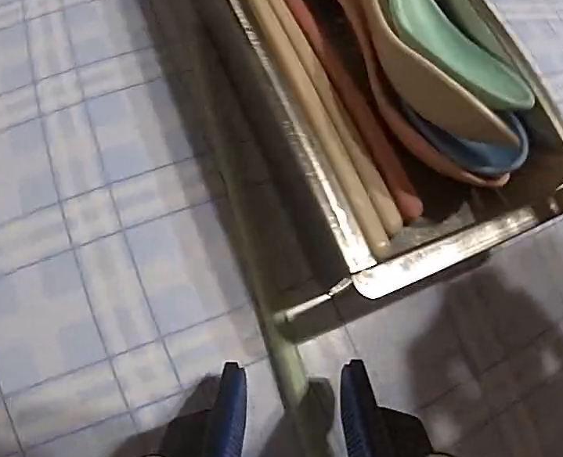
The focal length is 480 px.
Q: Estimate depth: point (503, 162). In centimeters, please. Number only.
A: 13.8
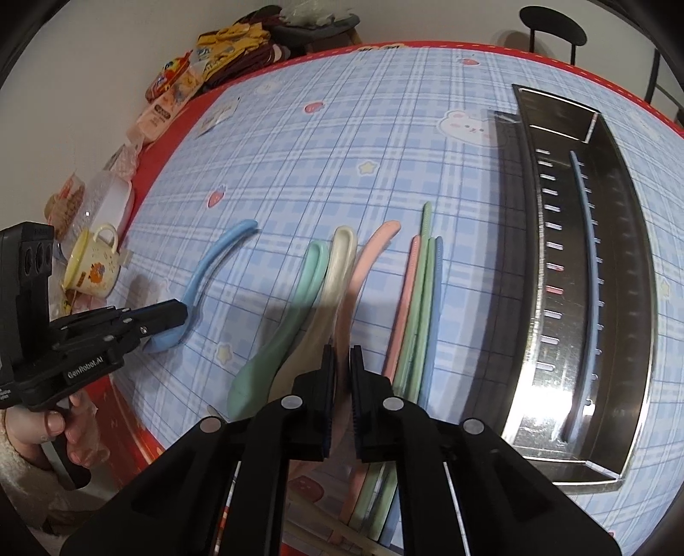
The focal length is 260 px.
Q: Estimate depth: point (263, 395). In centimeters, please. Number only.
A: 15.2
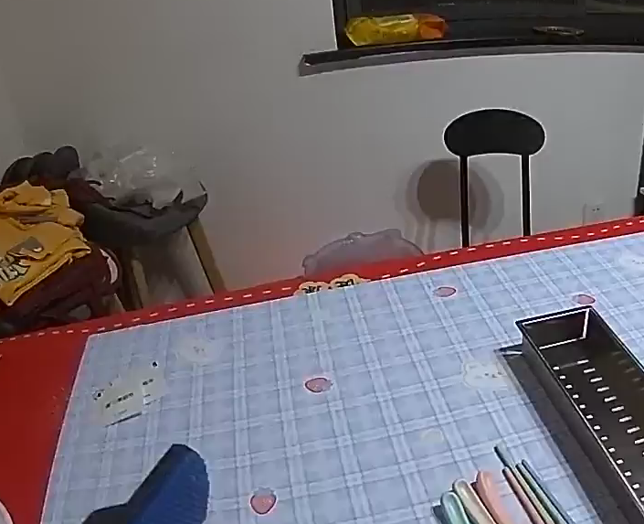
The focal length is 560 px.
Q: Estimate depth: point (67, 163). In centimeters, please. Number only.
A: 121.6
